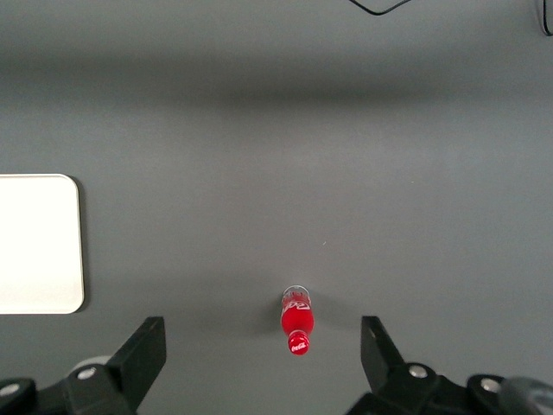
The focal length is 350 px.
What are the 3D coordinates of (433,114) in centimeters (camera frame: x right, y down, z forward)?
(27.1, -16.2, 61.7)

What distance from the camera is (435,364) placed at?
668mm

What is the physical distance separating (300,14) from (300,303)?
0.503m

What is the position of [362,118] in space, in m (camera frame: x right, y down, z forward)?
(0.146, -0.157, 0.620)

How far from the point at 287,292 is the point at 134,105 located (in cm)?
43.6

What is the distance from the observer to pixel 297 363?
25.34 inches

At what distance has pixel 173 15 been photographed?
60.9 cm

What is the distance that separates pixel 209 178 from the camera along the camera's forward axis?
626 millimetres

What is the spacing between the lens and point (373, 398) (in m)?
0.087

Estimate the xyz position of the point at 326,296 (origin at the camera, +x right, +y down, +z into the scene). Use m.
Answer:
(0.082, 0.171, 0.636)

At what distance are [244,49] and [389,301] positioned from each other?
52.7 centimetres

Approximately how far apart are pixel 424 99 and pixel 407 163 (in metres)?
0.117

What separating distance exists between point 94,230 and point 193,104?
292 millimetres

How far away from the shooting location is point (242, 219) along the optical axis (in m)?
0.629

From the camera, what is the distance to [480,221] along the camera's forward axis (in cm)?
62.5

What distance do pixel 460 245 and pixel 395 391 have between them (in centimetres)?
61.1

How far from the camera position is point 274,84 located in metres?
0.617

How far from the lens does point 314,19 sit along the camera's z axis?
61.0 centimetres
